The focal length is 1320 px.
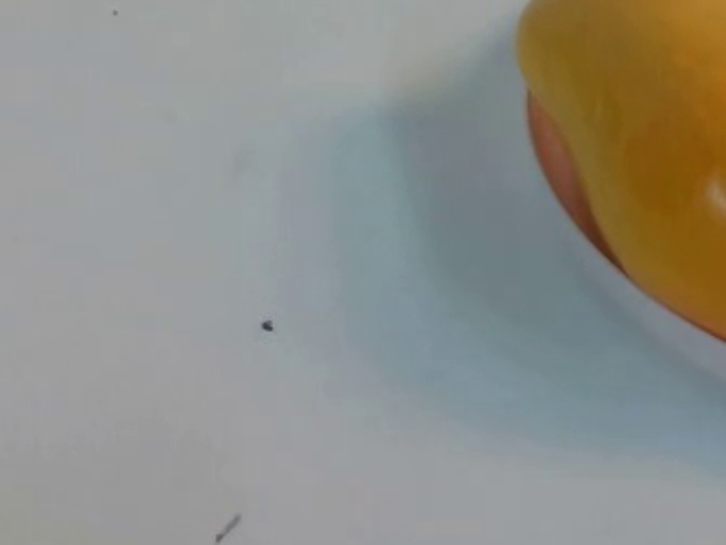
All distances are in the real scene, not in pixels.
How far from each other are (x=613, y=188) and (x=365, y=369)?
65 millimetres

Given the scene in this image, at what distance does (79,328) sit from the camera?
289mm

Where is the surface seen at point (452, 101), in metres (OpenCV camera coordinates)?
(0.023, -0.044, 0.336)

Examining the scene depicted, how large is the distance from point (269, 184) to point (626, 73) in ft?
0.323

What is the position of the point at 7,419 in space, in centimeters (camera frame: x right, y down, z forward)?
(-7.2, 3.0, 27.3)

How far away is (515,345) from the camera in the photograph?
28.0cm

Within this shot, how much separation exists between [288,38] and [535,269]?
10.6 cm

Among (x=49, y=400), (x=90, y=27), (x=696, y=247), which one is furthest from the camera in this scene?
(x=90, y=27)

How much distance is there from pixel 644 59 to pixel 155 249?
119mm

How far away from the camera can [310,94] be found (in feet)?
1.115

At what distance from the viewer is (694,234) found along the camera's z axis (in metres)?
0.237

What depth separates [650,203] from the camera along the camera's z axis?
0.803 ft

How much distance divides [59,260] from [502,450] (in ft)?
0.365

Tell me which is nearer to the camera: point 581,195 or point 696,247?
point 696,247

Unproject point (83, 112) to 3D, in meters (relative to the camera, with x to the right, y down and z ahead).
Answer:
(-0.071, -0.041, 0.338)

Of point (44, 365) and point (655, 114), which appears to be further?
point (44, 365)

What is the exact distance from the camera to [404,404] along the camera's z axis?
0.271m

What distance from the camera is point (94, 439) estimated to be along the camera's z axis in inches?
10.57

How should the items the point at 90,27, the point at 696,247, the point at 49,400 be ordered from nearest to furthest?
the point at 696,247
the point at 49,400
the point at 90,27

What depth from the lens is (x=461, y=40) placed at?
0.353m

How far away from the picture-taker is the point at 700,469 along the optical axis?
0.257m

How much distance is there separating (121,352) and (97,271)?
0.084 ft

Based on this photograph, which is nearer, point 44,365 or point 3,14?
point 44,365
